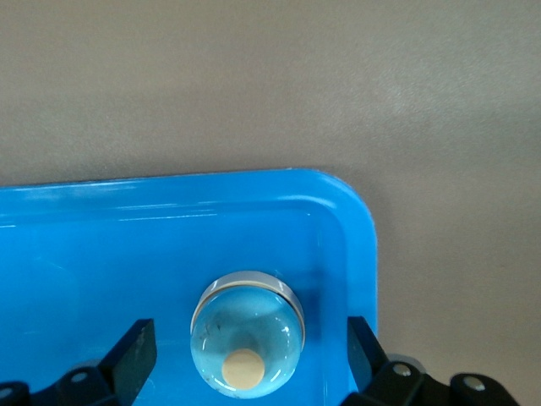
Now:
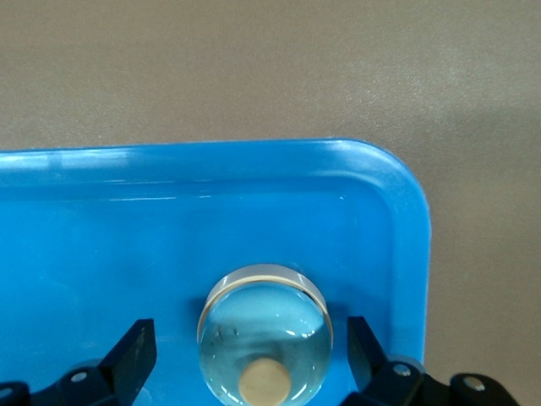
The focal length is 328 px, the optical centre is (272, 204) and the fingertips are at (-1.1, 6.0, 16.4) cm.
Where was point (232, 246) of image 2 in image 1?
[219, 256]
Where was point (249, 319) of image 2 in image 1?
[231, 317]
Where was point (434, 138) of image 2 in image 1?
[385, 161]
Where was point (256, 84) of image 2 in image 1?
[234, 121]
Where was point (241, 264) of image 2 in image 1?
[227, 271]
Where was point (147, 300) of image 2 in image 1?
[145, 303]
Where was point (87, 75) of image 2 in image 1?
[94, 118]
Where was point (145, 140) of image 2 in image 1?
[143, 170]
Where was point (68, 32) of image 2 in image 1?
[78, 84]
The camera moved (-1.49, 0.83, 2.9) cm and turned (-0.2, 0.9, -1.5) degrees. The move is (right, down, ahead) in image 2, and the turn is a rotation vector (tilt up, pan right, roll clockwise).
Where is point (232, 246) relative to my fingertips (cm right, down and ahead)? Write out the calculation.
Same point in image 1: (219, 256)
Lens distortion: small
With the camera's turn undone = (219, 256) rotated by (0.2, -0.9, 1.5) degrees = (212, 253)
Shift in x = 212 - 232 = -20 px
Pixels from centre = 212 - 272 = -60 px
Depth = (focal length · move right - pixels from centre · move ahead) / shift = (328 · (-1.49) - (-60) · 2.9) / (-20) = (-488.72 - (-174)) / (-20) = -314.72 / (-20) = 15.7 cm
Right of the camera = (x - centre x) · depth / focal length = (232 - 272) · 15.7 / 328 = -1.9 cm
Down from the camera = (y - centre y) · depth / focal length = (246 - 204) · 15.7 / 328 = 2.0 cm
Offset = (right, down, depth) - fingertips = (-1.9, 2.0, 15.7) - (-1.1, 6.0, 16.4) = (-0.8, -4.0, -0.7) cm
Between the fingers? no
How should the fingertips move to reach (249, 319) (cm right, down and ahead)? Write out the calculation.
Same point in image 1: (231, 317)
Lens distortion: small
With the camera's turn undone = (231, 317) rotated by (0.2, -0.9, 1.5) degrees = (223, 315)
Shift in x = 223 - 249 = -26 px
Pixels from centre = 223 - 272 = -49 px
Depth = (focal length · move right - pixels from centre · move ahead) / shift = (328 · (-1.49) - (-49) · 2.9) / (-26) = (-488.72 - (-142.1)) / (-26) = -346.62 / (-26) = 13.3 cm
Right of the camera = (x - centre x) · depth / focal length = (249 - 272) · 13.3 / 328 = -0.9 cm
Down from the camera = (y - centre y) · depth / focal length = (319 - 204) · 13.3 / 328 = 4.7 cm
Offset = (right, down, depth) - fingertips = (-0.9, 4.7, 13.3) - (-1.1, 6.0, 16.4) = (0.2, -1.3, -3.1) cm
Between the fingers? maybe
